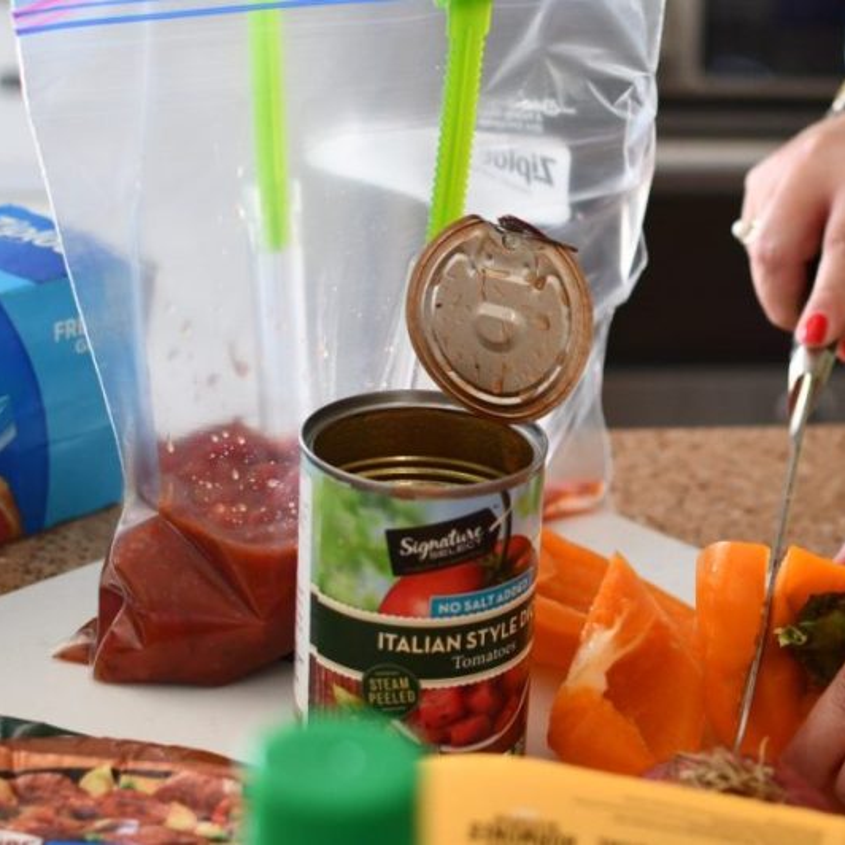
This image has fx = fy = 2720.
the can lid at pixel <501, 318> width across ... 7 centimeters
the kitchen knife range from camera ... 101 centimeters
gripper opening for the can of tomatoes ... 7 centimeters
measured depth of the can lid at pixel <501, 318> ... 85 centimeters
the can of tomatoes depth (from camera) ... 79 centimeters
